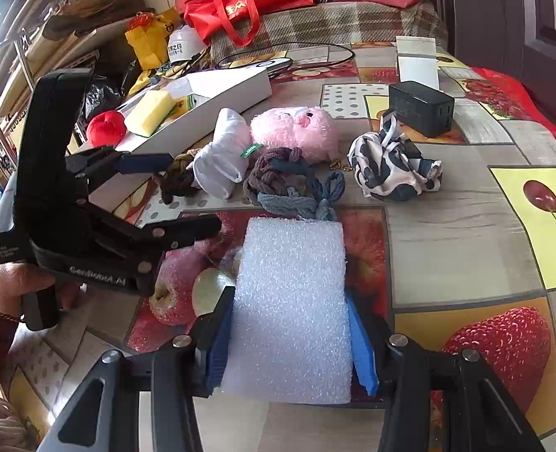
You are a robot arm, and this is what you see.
Q1. Judging from the image, how far is the fruit-print table at (478, 235) from the surface at (381, 196) (inches)? Return JSON.
A1. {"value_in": 2.7}

Q2. Judging from the image, how far is the surface at (183, 173) from the surface at (336, 102) (inches)? Return JSON.
A2. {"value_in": 7.8}

Q3. Judging from the image, how far is the surface at (206, 64) from the surface at (125, 363) (inches)? Return JSON.
A3. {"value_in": 38.0}

Q4. Judging from the image, how far is the surface at (487, 86) from the surface at (295, 147) (inches)? Return JSON.
A4. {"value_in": 13.9}

Q5. What depth would a depth sensor at the camera report for the fruit-print table at (478, 235) (inches)? Return JSON.
A5. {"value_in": 4.7}

Q6. Is the surface at (206, 64) nearer the camera than the surface at (381, 196) is? Return JSON.
A6. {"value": false}

Q7. How far back from the lens is the surface at (183, 173) (inches)? Return JSON.
A7. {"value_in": 8.3}

